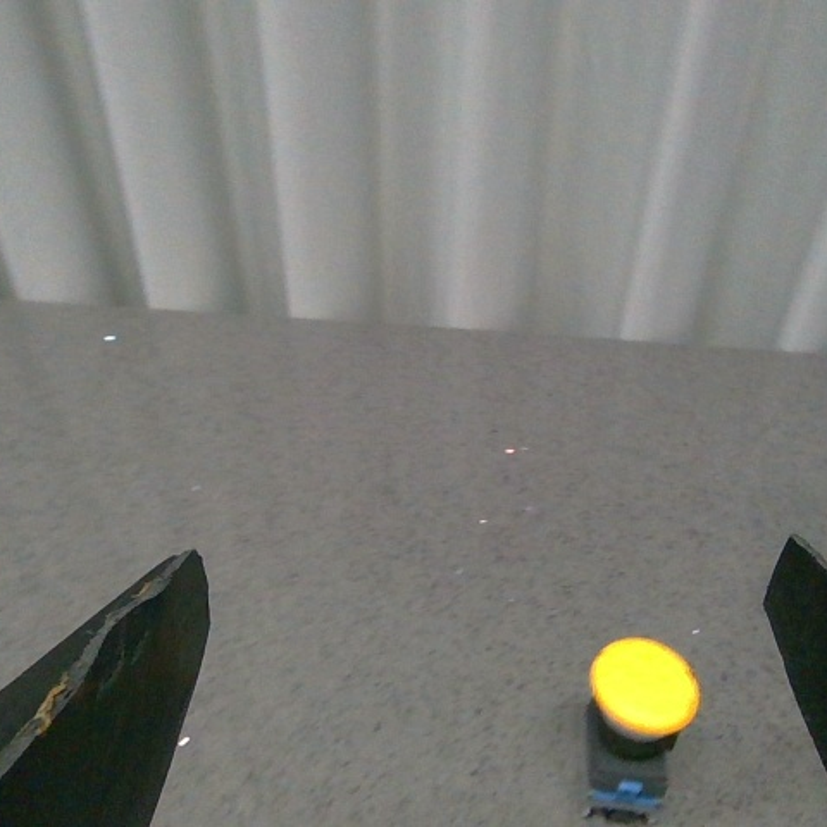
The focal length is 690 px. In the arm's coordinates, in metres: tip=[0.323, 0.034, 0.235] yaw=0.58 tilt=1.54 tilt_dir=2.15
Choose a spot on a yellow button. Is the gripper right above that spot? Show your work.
Yellow button: at (643, 684)
Spot straight below the gripper: below the picture
Error right in the picture ≈ 0.073 m
Error up in the picture ≈ 0.082 m
Picture right, in the arm's axes = (cos(yaw), sin(yaw)) = (cos(0.58), sin(0.58)) = (0.836, 0.548)
Picture up, in the arm's axes = (-sin(yaw), cos(yaw)) = (-0.548, 0.836)
Move = error right · picture right + error up · picture up = 0.073 · (0.836, 0.548) + 0.082 · (-0.548, 0.836) = (0.016, 0.109) m
Target = tip + move = (0.323, 0.034) + (0.016, 0.109) = (0.339, 0.143) m
Distance to move = √(0.016² + 0.109²) = 0.110 m
Lined up (within 0.02 m)? 0.110 ≥ 0.02, so no
